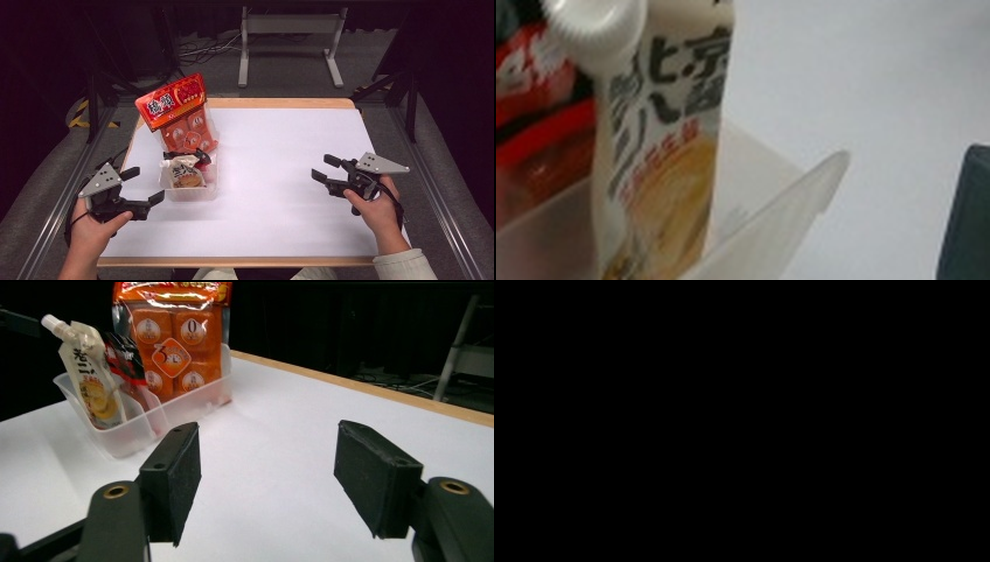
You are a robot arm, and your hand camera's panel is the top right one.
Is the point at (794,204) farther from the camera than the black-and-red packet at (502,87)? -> yes
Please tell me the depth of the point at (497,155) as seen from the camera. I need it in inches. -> 7.2 in
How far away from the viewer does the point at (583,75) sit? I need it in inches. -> 7.8 in
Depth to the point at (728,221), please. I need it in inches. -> 11.4 in
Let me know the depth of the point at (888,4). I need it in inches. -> 19.7 in
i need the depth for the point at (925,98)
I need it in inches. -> 16.2 in
